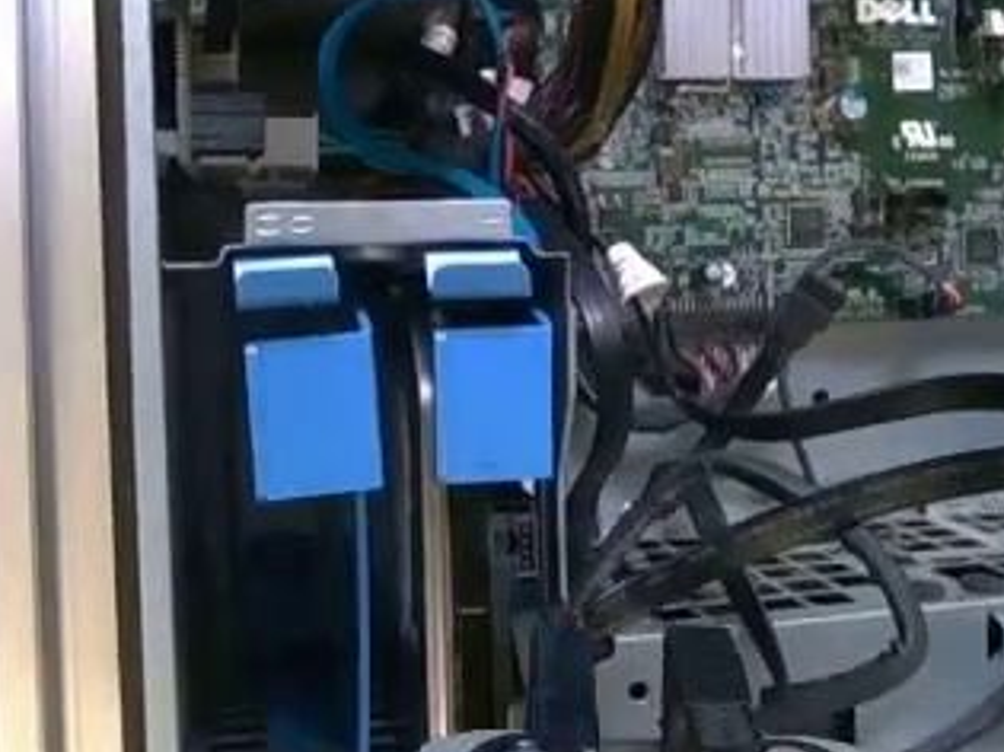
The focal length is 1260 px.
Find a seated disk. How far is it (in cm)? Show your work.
Location: (489, 387)
Endpoints: (487, 249), (498, 478)
Size in the image = sqrt((498 - 487)^2 + (478 - 249)^2) = 229 px
Actual size ≈ 3.8 cm
Depth = focal length * actual size / size in the image = 1260 * 3.8 / 229 = 20.9 cm
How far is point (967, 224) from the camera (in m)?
0.381
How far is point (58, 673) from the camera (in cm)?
34.8
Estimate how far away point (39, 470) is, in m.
0.346
